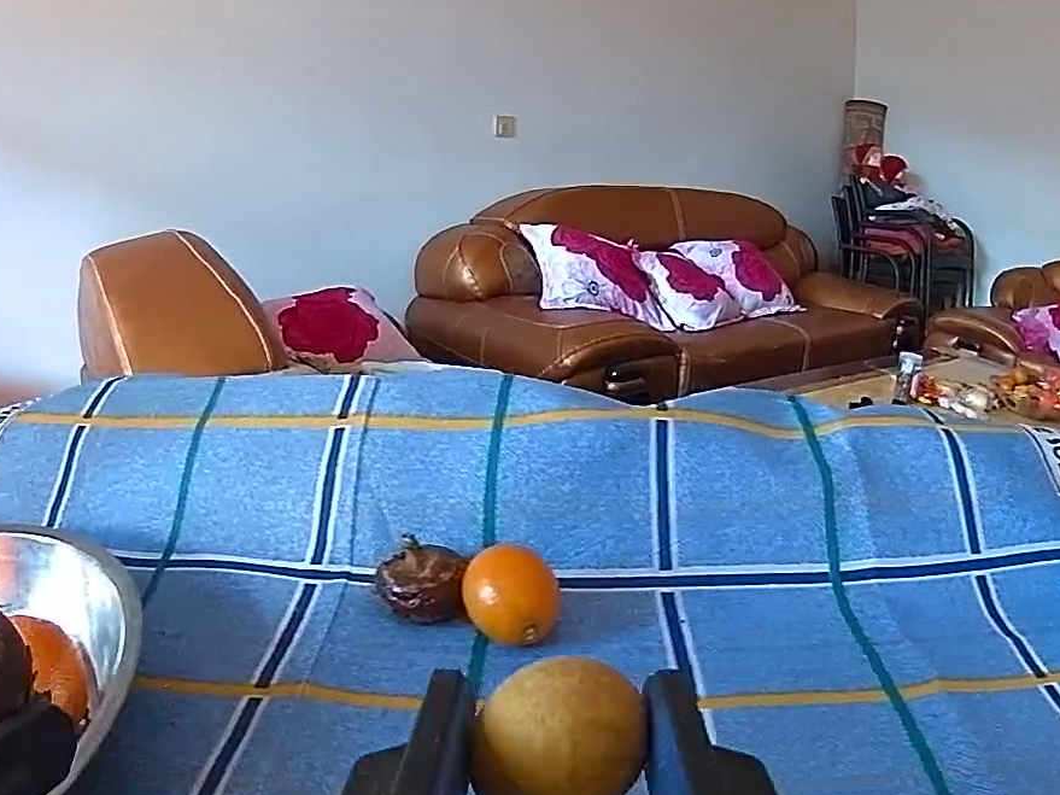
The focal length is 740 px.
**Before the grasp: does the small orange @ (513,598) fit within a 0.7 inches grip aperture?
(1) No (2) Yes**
(1) No

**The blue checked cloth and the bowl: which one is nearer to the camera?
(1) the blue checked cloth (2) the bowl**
(2) the bowl

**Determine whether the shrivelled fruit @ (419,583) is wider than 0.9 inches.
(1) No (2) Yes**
(2) Yes

